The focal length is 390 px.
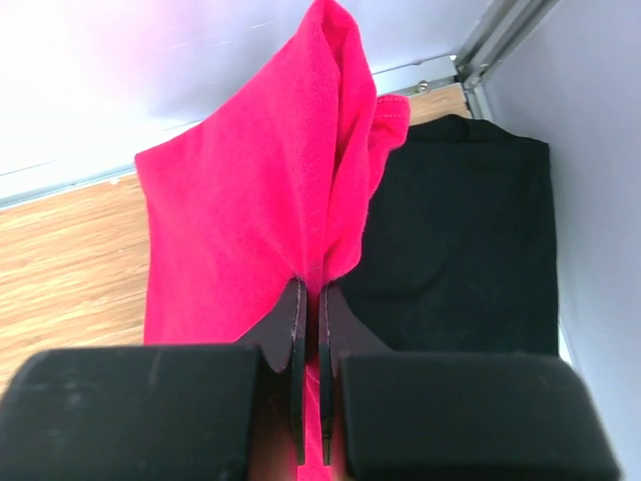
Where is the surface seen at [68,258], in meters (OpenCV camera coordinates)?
(-0.227, 0.016, 0.348)

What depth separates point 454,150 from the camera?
1.119 ft

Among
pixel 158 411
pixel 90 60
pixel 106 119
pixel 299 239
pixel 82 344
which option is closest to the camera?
pixel 158 411

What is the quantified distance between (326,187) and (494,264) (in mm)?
255

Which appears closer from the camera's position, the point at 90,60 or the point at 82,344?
the point at 90,60

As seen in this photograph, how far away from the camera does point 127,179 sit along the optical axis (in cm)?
35.5

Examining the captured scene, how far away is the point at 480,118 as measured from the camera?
1.256ft

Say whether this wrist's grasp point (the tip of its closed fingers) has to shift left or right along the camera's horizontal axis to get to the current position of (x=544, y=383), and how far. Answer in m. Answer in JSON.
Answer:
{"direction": "right", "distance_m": 0.022}

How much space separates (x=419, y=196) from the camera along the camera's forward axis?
0.338 meters

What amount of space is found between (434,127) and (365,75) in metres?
0.244

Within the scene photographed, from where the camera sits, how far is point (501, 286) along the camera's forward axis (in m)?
0.332

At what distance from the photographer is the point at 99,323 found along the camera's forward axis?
0.344 metres

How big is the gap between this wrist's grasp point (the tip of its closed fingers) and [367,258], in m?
0.190

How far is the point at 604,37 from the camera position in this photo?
0.249 meters

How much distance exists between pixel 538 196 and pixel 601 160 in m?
0.060

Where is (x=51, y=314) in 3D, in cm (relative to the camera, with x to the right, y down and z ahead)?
(-23.9, 6.6, 34.4)

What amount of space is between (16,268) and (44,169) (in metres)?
0.091

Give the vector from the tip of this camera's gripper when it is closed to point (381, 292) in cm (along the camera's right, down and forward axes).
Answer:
(5.3, 2.6, 18.4)

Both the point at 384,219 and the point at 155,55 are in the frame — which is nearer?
the point at 155,55

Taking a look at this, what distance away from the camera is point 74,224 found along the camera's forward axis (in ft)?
1.150

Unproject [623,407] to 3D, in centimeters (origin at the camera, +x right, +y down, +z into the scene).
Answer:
(24.6, 13.6, 31.7)

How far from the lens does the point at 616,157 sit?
0.264m

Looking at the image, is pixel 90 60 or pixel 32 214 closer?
pixel 90 60

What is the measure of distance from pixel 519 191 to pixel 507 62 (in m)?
0.121

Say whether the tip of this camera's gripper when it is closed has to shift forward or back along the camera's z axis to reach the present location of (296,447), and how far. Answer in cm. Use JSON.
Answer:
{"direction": "back", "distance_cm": 7.8}

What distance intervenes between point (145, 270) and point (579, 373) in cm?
40.8

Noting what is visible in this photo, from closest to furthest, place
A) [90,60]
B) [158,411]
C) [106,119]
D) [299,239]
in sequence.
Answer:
1. [158,411]
2. [299,239]
3. [90,60]
4. [106,119]
